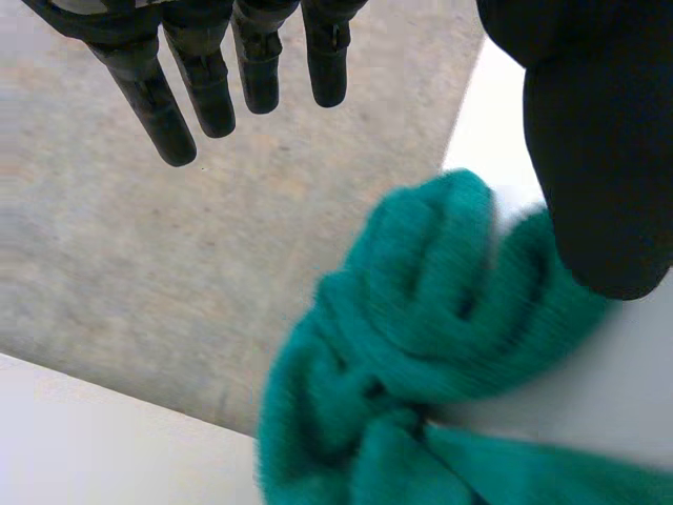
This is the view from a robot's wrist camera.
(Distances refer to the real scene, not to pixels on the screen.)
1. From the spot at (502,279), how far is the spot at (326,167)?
Approximately 32.9 cm
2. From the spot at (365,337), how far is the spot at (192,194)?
Approximately 31.5 cm
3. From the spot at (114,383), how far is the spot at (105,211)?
Approximately 17.1 cm
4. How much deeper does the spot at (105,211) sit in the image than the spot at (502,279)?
Approximately 26.9 cm
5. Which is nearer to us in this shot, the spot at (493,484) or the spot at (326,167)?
The spot at (493,484)
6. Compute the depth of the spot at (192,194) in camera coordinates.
Approximately 42.8 cm
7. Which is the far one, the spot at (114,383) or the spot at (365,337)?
The spot at (114,383)
